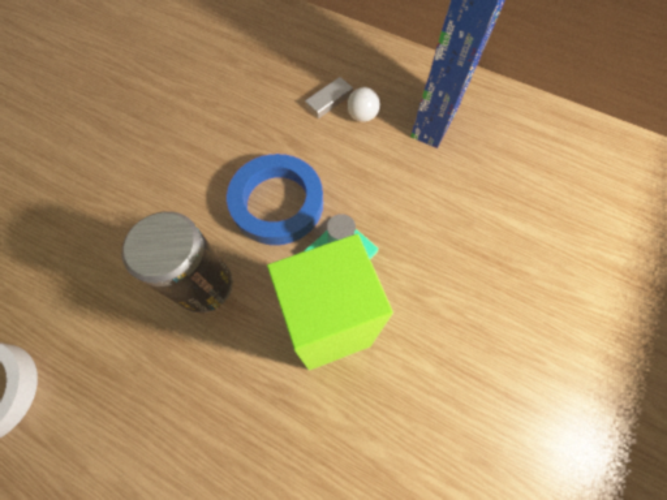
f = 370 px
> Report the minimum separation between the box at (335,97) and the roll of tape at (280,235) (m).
0.085m.
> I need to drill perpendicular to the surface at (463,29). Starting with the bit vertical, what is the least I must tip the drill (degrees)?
90°.
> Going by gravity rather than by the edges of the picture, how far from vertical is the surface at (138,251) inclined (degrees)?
90°.
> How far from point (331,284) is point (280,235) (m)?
0.184m.
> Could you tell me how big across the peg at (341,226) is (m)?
0.029m.
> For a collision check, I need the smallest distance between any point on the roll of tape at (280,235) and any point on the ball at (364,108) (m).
0.098m.
